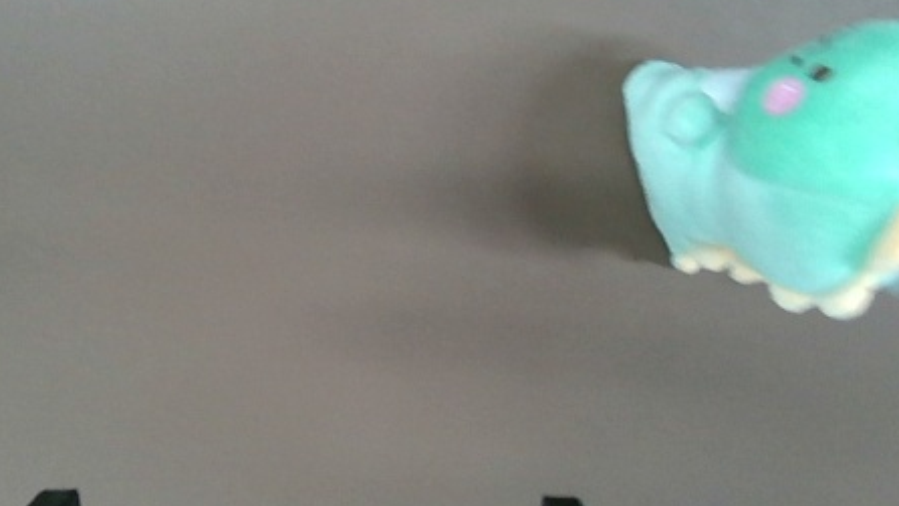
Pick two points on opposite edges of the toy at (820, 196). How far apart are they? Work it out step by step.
Real span ≈ 12.3 cm
Endpoints: (794, 49), (843, 317)
Span in the image = √((843 - 794)² + (317 - 49)²) = 272 px
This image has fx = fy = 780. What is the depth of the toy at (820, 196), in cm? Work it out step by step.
Depth = focal length · real span / span in the image = 780 · 12.3 / 272 = 35.3 cm
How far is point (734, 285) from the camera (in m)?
0.524
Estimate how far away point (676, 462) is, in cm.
56.0
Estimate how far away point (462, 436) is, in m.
0.546
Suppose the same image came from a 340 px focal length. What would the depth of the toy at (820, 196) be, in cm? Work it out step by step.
Depth = focal length · real span / span in the image = 340 · 12.3 / 272 = 15.4 cm
